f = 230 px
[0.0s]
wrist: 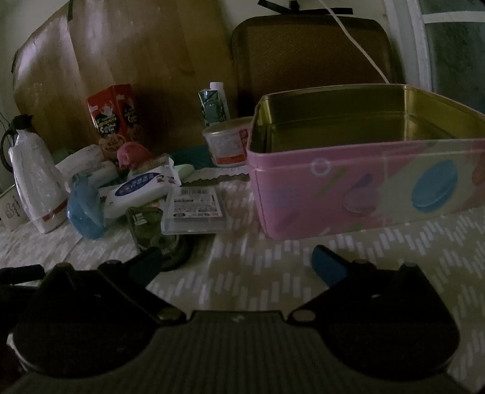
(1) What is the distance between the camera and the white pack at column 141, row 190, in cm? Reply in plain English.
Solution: The camera is 23.0 cm from the white pack at column 141, row 190.
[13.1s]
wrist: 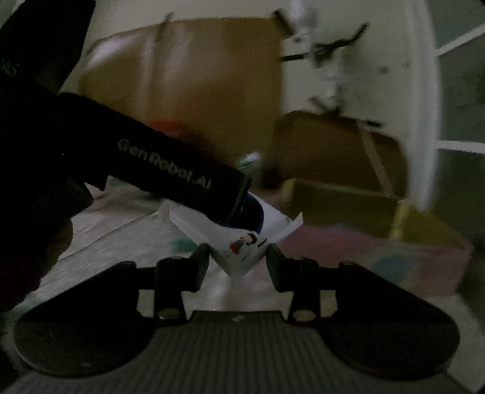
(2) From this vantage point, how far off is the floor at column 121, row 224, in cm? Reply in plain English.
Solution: 31.0 cm, roughly.
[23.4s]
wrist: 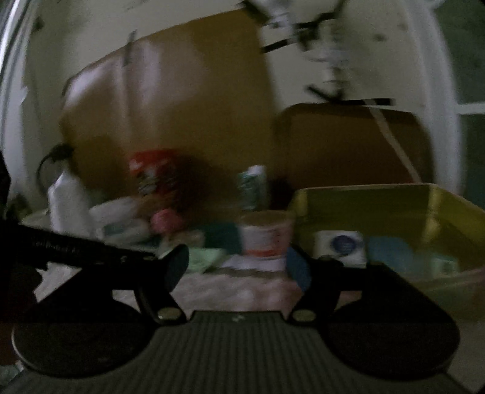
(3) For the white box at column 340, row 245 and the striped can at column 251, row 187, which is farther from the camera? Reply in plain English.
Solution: The striped can is the farther one.
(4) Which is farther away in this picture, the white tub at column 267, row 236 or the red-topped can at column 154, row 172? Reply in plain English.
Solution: Looks like the red-topped can.
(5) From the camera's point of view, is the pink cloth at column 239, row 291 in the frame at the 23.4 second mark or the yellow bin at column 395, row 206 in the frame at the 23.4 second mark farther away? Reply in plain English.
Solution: Probably the yellow bin.
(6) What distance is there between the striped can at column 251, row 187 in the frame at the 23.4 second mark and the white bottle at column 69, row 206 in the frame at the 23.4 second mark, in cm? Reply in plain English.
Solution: It's about 34.0 cm.
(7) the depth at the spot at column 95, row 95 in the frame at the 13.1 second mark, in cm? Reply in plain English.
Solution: 62.1 cm.
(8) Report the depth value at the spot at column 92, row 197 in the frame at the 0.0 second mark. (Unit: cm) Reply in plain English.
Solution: 22.9 cm.
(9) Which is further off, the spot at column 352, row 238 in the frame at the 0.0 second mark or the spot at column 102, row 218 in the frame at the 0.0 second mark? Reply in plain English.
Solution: I think the spot at column 102, row 218 in the frame at the 0.0 second mark.
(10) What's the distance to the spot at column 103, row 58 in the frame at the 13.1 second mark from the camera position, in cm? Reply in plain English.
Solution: It's 58.3 cm away.
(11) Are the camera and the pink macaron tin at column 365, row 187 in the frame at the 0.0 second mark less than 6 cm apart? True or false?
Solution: false
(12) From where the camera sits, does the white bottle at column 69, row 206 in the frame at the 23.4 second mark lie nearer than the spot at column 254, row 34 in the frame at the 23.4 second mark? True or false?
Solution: true
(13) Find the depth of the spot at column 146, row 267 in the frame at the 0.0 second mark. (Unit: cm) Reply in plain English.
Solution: The camera is 9.9 cm from the spot at column 146, row 267 in the frame at the 0.0 second mark.
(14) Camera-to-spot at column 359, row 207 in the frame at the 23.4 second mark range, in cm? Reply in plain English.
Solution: Close to 37.8 cm.
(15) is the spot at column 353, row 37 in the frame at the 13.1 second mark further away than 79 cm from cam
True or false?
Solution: false
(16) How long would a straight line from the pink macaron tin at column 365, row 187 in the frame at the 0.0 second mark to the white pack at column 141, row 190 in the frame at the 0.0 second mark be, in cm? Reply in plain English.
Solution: I'd say 21.3 cm.
